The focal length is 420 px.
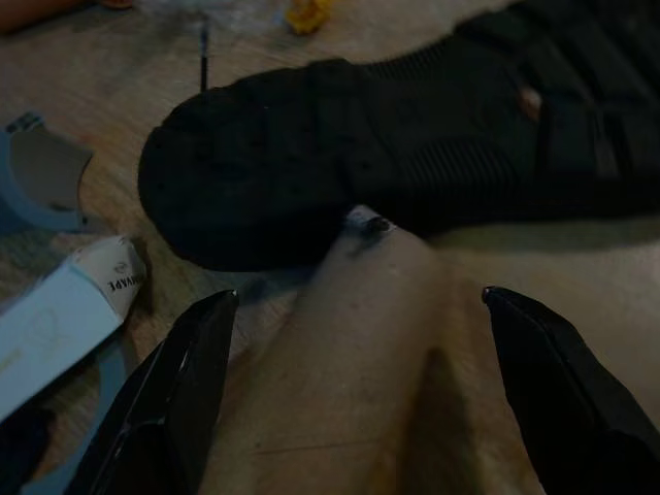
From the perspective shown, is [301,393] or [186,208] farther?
[186,208]

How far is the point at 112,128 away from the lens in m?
0.22

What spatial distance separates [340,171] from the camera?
12.6cm

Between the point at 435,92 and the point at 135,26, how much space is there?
223 millimetres

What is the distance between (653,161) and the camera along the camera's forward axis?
0.12 metres

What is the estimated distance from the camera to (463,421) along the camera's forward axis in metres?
0.12

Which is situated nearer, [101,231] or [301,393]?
[301,393]

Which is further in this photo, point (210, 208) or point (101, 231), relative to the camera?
point (101, 231)

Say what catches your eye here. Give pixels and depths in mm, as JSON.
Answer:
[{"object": "pale cardboard tube", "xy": [362, 351], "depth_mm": 98}]

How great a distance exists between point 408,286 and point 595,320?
61 mm

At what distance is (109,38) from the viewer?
0.27 meters

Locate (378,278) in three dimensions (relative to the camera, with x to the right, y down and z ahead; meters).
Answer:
(0.013, 0.010, 0.107)

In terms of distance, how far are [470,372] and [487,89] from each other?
9.1cm

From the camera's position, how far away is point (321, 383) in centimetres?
9.5

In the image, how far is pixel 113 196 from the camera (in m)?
0.19

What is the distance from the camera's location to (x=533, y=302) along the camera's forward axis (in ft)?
0.31

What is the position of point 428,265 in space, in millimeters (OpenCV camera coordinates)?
(27, 6, 113)

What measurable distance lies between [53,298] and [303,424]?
0.10m
